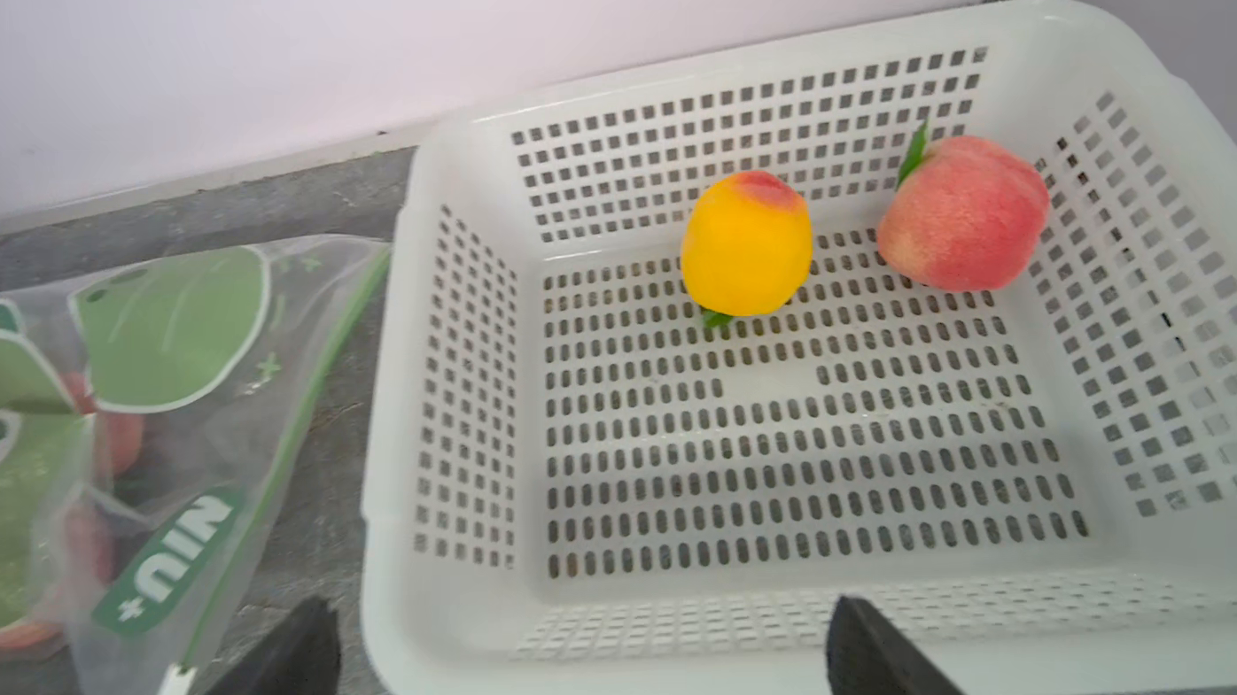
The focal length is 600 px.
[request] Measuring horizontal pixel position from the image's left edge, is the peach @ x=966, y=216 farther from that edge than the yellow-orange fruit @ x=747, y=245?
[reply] Yes.
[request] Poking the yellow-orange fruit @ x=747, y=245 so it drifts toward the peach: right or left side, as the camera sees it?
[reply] Left.
